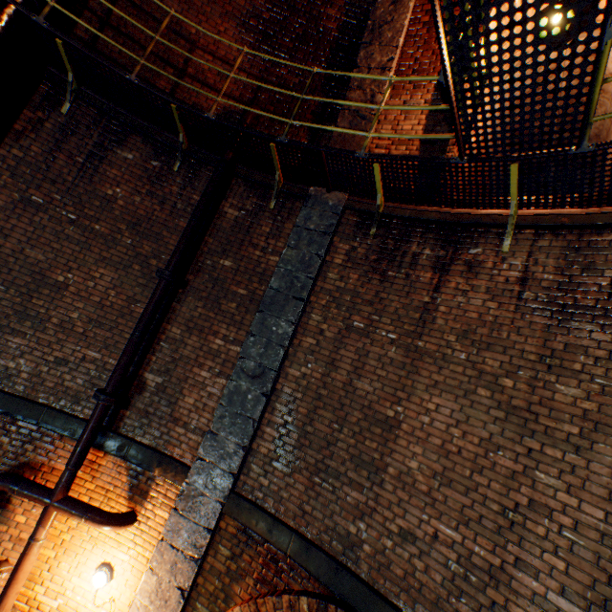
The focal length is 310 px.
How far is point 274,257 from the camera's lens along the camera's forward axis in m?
5.27

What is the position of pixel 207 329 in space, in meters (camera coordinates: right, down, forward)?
(-1.63, 0.39, 5.08)

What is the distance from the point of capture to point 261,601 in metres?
3.78

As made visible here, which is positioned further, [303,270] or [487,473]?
[303,270]

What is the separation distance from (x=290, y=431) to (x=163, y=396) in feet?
6.96

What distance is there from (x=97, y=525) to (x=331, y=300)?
4.54 metres

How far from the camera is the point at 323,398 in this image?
444cm

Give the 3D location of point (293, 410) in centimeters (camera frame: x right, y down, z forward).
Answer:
(-19, 155, 453)

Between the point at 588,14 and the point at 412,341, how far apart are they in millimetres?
3305

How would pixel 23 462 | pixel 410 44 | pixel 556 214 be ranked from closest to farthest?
1. pixel 556 214
2. pixel 23 462
3. pixel 410 44

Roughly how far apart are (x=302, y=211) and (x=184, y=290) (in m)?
2.42

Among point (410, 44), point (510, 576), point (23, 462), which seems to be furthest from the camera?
point (410, 44)

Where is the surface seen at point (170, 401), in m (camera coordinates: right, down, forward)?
(-2.15, 1.51, 4.86)

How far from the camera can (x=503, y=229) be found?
13.7 ft

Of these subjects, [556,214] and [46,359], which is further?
[46,359]

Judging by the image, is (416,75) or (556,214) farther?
(416,75)

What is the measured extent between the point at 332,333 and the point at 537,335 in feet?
8.38

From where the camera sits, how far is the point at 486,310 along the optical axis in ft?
12.9

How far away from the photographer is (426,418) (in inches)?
150

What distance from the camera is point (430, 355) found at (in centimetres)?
405

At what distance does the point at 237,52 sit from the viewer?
571cm

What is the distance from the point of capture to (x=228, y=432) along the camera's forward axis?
446cm

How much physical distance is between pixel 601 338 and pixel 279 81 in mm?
6323
